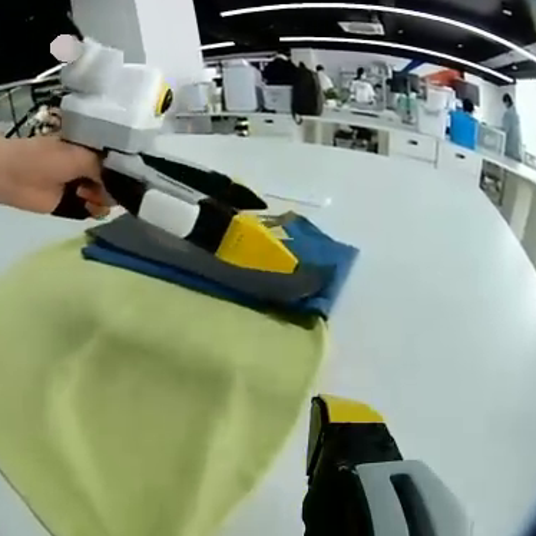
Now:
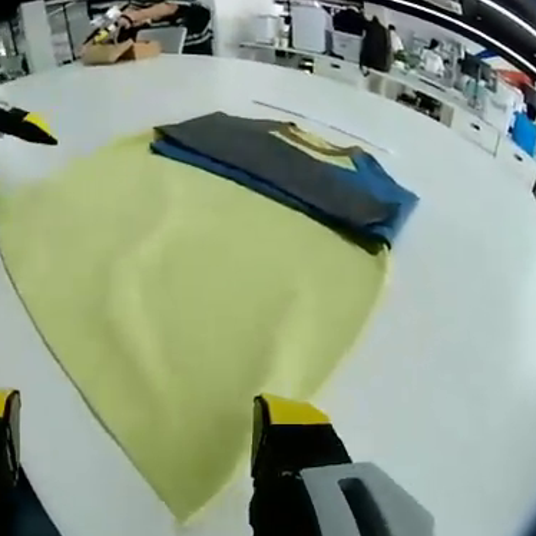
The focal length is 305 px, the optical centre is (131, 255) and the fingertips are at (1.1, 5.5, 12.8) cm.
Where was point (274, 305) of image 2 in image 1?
[206, 406]
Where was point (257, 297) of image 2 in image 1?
[186, 401]
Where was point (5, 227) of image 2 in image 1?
out of view
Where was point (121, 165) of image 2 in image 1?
[55, 273]
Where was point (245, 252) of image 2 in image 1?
[173, 356]
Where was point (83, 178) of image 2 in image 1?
[19, 291]
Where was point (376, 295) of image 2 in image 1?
[313, 375]
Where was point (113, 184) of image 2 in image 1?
[47, 295]
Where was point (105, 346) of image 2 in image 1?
[44, 460]
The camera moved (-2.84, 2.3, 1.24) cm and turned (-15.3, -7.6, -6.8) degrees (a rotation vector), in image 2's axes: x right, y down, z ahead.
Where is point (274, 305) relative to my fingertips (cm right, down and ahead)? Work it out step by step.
Same point in image 1: (206, 406)
Lens distortion: too large to triangulate
Estimated depth ≈ 17.6 cm
Right of the camera ≈ 9.0 cm
Down from the camera ≈ 3.2 cm
From the fingertips = (right, down, depth) − fingertips = (9.0, 3.2, 17.6) − (1.1, 5.5, 12.8) = (7.9, -2.3, 4.8) cm
Would closing now pinch that exact spot? no
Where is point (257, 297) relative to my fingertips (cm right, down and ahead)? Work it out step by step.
Same point in image 1: (186, 401)
Lens distortion: too large to triangulate
Estimated depth ≈ 18.4 cm
Right of the camera ≈ 8.1 cm
Down from the camera ≈ 2.7 cm
From the fingertips = (right, down, depth) − fingertips = (8.1, 2.7, 18.4) − (1.1, 5.5, 12.8) = (7.0, -2.8, 5.6) cm
Would closing now pinch that exact spot? no
